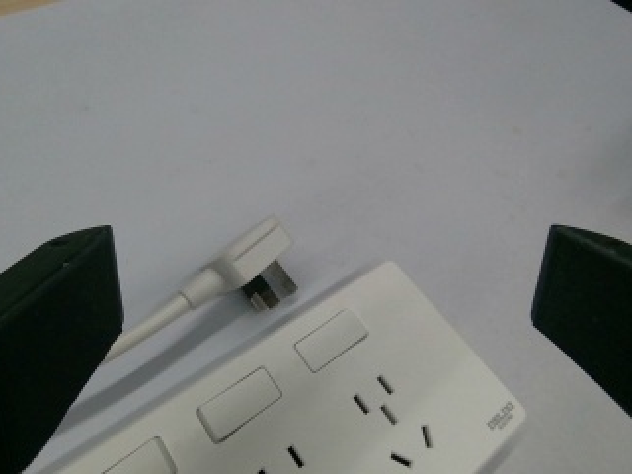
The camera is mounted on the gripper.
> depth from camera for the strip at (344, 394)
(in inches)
6.5 in
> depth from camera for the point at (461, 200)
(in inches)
10.2 in
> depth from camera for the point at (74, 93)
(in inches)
10.1 in
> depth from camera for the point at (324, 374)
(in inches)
6.6 in
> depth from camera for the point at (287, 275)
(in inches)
8.1 in
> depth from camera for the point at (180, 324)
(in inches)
7.6 in
